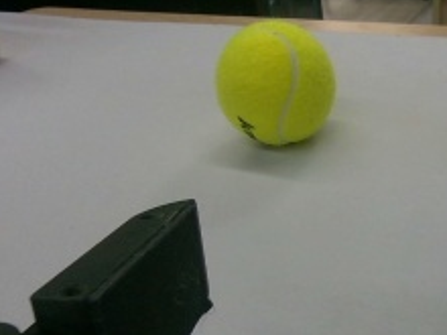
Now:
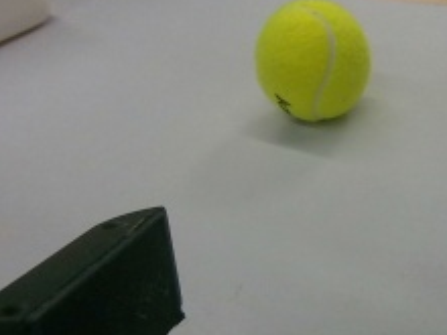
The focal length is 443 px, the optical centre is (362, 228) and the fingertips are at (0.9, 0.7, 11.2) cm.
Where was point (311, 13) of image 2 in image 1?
[272, 33]
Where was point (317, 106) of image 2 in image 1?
[283, 127]
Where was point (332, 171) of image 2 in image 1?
[302, 192]
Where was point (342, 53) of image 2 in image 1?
[306, 72]
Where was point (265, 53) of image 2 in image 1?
[225, 76]
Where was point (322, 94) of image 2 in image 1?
[287, 114]
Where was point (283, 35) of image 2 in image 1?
[244, 55]
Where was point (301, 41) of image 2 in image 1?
[263, 60]
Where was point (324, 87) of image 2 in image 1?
[289, 107]
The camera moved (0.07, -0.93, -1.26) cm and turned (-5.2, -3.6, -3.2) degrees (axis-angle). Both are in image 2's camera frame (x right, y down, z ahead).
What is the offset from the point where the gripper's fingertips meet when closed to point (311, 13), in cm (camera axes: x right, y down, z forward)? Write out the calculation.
Match in image 1: (272, 33)
Lens distortion: small
Corrected for the turn = (272, 33) rotated by (5.2, 3.6, 3.2) degrees = (310, -19)
Disparity in y = -19 - 13 = -32 px
Pixels from centre = -19 - 228 = -247 px
Depth = (focal length * move down - pixels from centre * move ahead) / disparity = (443 * (-0.93) - (-247) * (-1.26)) / (-32) = (-411.99 - 311.22) / (-32) = -723.21 / (-32) = 22.6 cm
Right of the camera = (x - centre x) * depth / focal length = (311 - 362) * 22.6 / 443 = -2.6 cm
Down from the camera = (y - centre y) * depth / focal length = (13 - 228) * 22.6 / 443 = -11.0 cm
From the fingertips = (right, down, depth) - fingertips = (-2.6, -11.0, 22.6) - (0.9, 0.7, 11.2) = (-3.5, -11.7, 11.4) cm
Would the fingertips close on that exact spot? no
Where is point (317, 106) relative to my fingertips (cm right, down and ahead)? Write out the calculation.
Match in image 1: (283, 127)
Lens distortion: small
Corrected for the turn = (283, 127) rotated by (5.2, 3.6, 3.2) degrees = (317, 81)
Disparity in y = 81 - 106 = -25 px
Pixels from centre = 81 - 228 = -147 px
Depth = (focal length * move down - pixels from centre * move ahead) / disparity = (443 * (-0.93) - (-147) * (-1.26)) / (-25) = (-411.99 - 185.22) / (-25) = -597.21 / (-25) = 23.9 cm
Right of the camera = (x - centre x) * depth / focal length = (317 - 362) * 23.9 / 443 = -2.4 cm
Down from the camera = (y - centre y) * depth / focal length = (106 - 228) * 23.9 / 443 = -6.6 cm
From the fingertips = (right, down, depth) - fingertips = (-2.4, -6.6, 23.9) - (0.9, 0.7, 11.2) = (-3.3, -7.3, 12.7) cm
Would the fingertips close on that exact spot? no
